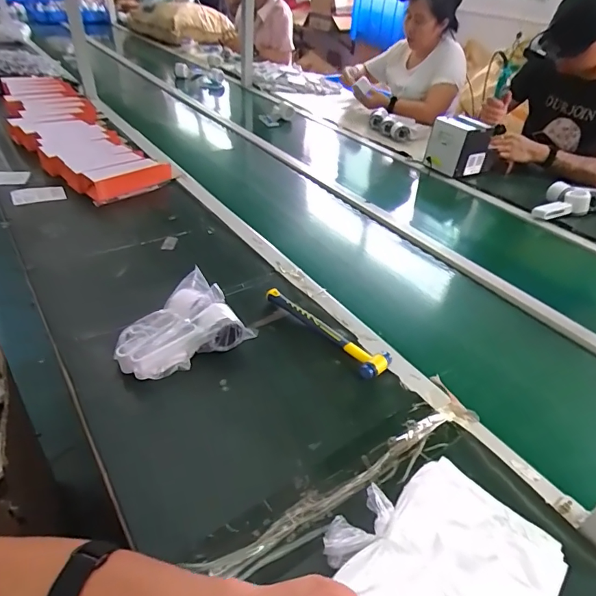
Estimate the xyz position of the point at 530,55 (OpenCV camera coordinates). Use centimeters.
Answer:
(69.6, -72.5, 129.6)

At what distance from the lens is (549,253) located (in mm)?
1965

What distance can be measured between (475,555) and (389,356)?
30.2 cm

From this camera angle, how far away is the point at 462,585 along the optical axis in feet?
1.276

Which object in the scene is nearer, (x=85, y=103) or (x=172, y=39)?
(x=85, y=103)

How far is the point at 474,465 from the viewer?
1.700ft

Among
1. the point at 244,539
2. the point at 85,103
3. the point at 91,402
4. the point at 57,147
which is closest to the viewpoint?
the point at 244,539

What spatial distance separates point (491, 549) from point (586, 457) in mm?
261

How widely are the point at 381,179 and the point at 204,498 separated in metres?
1.395

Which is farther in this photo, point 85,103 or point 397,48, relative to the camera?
point 397,48

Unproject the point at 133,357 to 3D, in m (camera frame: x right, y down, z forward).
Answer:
(-0.225, 0.082, 0.594)

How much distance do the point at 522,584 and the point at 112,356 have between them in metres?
0.556

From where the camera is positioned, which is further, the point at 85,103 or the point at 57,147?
the point at 85,103

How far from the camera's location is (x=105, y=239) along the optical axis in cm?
90.2

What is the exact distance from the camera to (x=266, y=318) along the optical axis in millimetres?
745

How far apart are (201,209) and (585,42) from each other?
1163 mm

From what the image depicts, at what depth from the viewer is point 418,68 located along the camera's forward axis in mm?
1806

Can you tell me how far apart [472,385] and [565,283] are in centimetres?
178.1

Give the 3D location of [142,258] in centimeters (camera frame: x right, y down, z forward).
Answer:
(-30.5, -7.7, 85.1)

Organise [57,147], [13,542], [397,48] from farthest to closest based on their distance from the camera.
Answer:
[397,48] > [57,147] > [13,542]

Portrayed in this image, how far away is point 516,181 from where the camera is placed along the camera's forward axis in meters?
1.413

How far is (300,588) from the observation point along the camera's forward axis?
0.332m

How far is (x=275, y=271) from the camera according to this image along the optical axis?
33.57 inches
